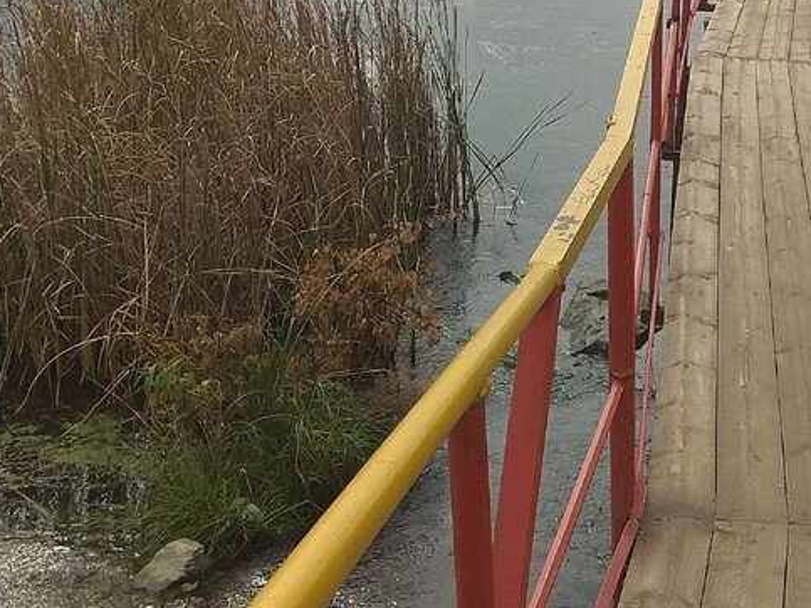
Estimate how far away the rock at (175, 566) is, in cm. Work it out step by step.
Opposite edges: (197, 541), (149, 594)
Physical size ≈ 28.8 cm
Size in pixels = √((197 − 149)² + (594 − 541)²) = 72 px
Focal length ≈ 1420 px
Distance from the camera = focal length × physical size / size in pixels = 1420 × 28.8 / 72 = 568.0 cm
